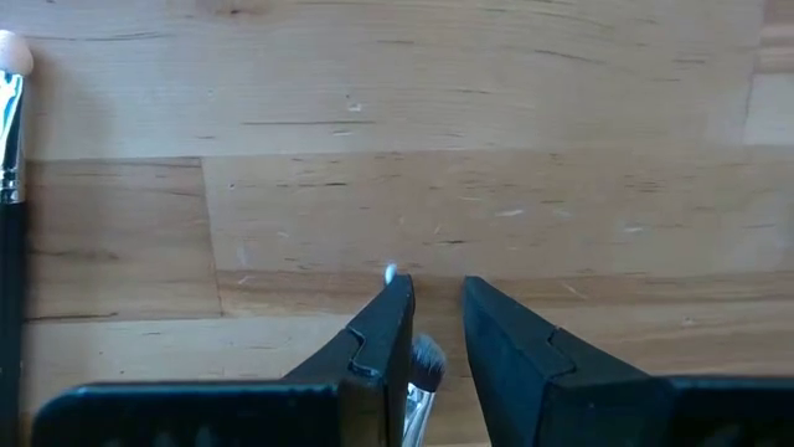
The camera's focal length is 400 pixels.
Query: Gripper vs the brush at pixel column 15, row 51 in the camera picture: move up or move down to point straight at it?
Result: Up
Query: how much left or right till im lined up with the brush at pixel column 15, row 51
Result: 9.1 cm to the left
